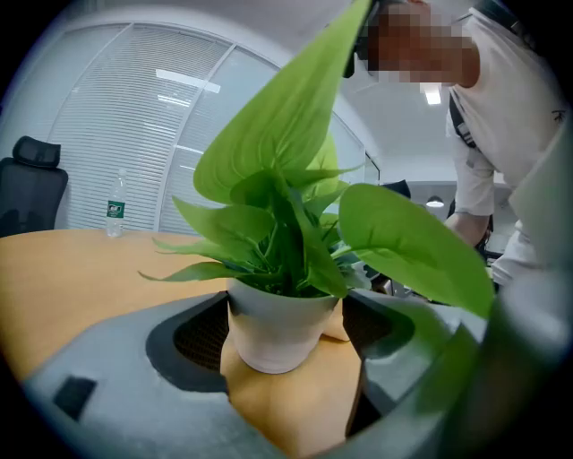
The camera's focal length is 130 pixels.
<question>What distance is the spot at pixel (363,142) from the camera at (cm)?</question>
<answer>Approximately 185.2 cm.</answer>
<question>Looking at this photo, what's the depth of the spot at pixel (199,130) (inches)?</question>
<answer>Roughly 25.7 in.</answer>
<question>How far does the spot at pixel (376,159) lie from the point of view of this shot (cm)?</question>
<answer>Depth: 214.8 cm.</answer>
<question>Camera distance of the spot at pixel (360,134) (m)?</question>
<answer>About 1.782 m from the camera.</answer>
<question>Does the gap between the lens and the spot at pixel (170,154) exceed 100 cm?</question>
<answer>no</answer>
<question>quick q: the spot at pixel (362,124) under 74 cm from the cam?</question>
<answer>no</answer>
